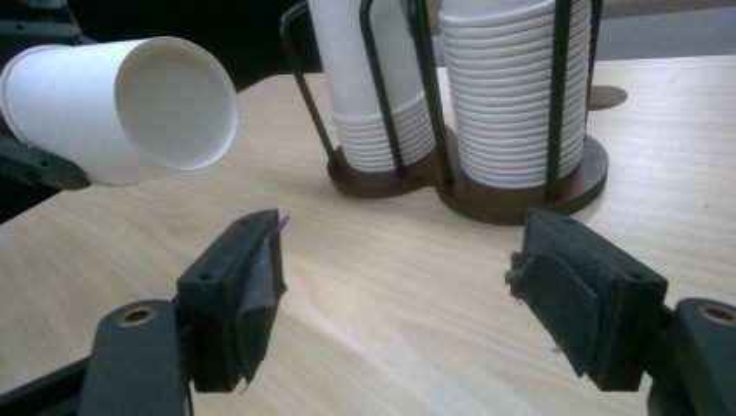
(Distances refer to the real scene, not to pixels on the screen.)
Point (x=235, y=281) and point (x=492, y=325) are 0.137 metres apart.
In camera coordinates, point (x=325, y=45) has a depth of 0.246 metres.
The image puts point (x=483, y=233) at a depth of 0.222 metres.
